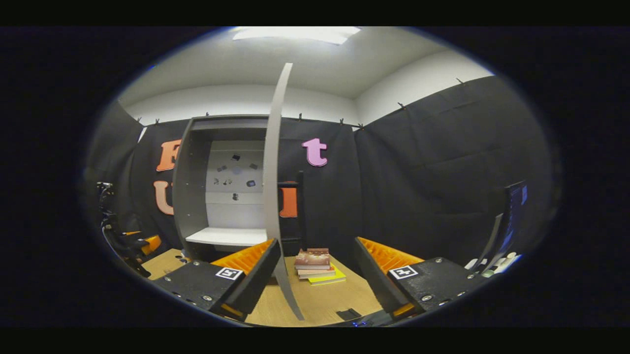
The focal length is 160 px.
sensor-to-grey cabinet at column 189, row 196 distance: 53 centimeters.
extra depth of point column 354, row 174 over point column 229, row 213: 44 centimeters.
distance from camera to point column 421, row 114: 79 centimeters.
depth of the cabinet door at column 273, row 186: 16 centimeters.
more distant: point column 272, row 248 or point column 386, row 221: Point column 386, row 221.
